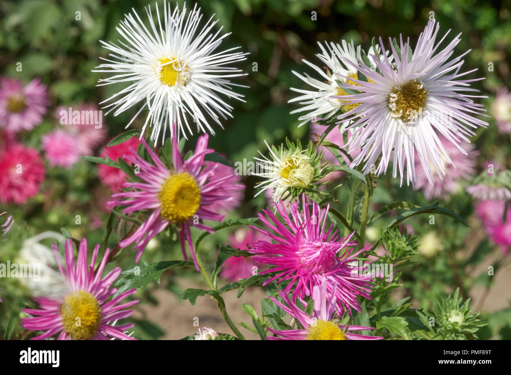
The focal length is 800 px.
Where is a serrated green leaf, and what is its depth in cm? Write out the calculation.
Pixel: (146, 274)
Endpoints: (115, 286), (192, 261)
Span in the image = √((192 − 115)² + (286 − 261)²) = 81 px
Physical span ≈ 4.1 cm
Depth = focal length × physical span ÷ span in the image = 800 × 4.1 ÷ 81 = 40.5 cm
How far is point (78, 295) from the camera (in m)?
0.38
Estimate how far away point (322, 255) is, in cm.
39.3
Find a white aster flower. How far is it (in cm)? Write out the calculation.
Pixel: (413, 108)
Endpoints: (376, 173), (457, 35)
Span in the image = √((457 − 376)² + (173 − 35)²) = 160 px
Physical span ≈ 8.1 cm
Depth = focal length × physical span ÷ span in the image = 800 × 8.1 ÷ 160 = 40.5 cm
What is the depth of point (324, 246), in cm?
39.3
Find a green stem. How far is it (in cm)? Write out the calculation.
Pixel: (217, 298)
Endpoints: (195, 252), (241, 339)
Span in the image = √((241 − 195)² + (339 − 252)²) = 98 px
Physical span ≈ 4.9 cm
Depth = focal length × physical span ÷ span in the image = 800 × 4.9 ÷ 98 = 40.0 cm
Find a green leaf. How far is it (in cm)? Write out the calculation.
Pixel: (424, 211)
Endpoints: (386, 227), (459, 215)
Span in the image = √((459 − 386)² + (227 − 215)²) = 74 px
Physical span ≈ 3.8 cm
Depth = focal length × physical span ÷ span in the image = 800 × 3.8 ÷ 74 = 41.1 cm
